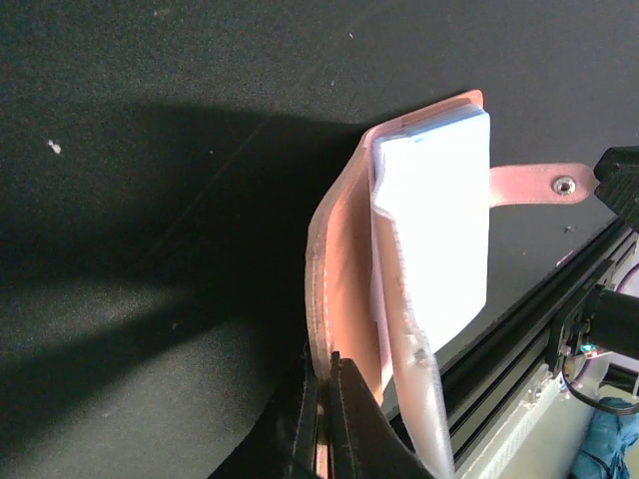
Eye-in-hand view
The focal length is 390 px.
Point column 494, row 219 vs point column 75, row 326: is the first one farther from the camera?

yes

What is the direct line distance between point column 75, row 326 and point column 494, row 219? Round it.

21cm

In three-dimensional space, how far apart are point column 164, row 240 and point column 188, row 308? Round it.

2cm

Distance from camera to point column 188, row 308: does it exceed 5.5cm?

yes

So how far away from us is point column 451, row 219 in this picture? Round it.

16cm

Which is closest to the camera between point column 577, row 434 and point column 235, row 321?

point column 235, row 321

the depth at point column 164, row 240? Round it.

9cm

